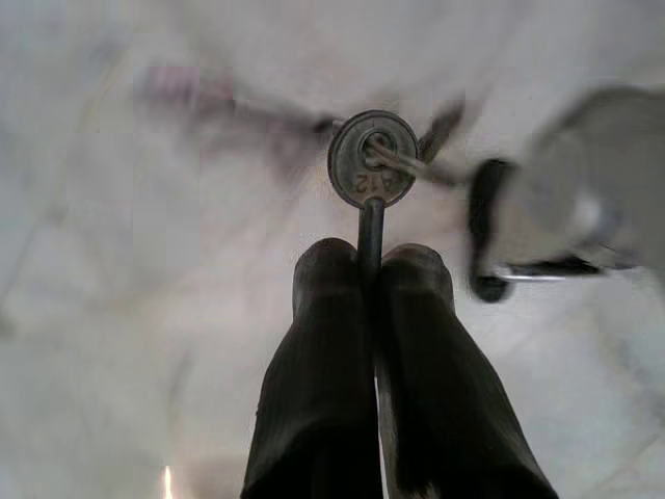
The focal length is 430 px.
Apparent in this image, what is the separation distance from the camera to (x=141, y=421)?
2.672ft

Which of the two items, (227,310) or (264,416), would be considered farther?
(227,310)

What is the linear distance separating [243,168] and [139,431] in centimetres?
57.7

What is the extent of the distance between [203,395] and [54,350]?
325 mm

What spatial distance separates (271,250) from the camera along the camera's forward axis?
64.7cm

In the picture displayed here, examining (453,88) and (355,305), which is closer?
(355,305)

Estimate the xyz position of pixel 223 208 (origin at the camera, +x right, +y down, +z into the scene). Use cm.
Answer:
(-17.3, -6.3, 64.0)

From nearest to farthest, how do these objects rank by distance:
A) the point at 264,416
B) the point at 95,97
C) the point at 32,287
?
the point at 264,416 < the point at 95,97 < the point at 32,287

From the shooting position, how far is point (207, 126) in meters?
0.612

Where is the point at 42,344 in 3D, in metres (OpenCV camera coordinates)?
(-0.584, 0.188, 0.824)

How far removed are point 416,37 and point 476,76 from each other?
94mm

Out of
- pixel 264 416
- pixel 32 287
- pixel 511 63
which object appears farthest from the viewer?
pixel 32 287

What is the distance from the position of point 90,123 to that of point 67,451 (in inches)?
26.30

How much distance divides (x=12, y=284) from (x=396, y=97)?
31.84 inches

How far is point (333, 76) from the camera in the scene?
0.570 meters

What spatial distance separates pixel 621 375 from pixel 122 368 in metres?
0.864

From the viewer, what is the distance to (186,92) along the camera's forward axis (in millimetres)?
603

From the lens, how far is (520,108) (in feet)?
1.819

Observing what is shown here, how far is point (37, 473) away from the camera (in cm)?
88.0

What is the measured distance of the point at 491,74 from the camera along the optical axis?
0.547 m

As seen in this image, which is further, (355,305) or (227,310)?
(227,310)

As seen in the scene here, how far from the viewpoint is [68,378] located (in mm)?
825

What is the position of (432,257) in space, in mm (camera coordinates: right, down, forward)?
(21, 2, 91)
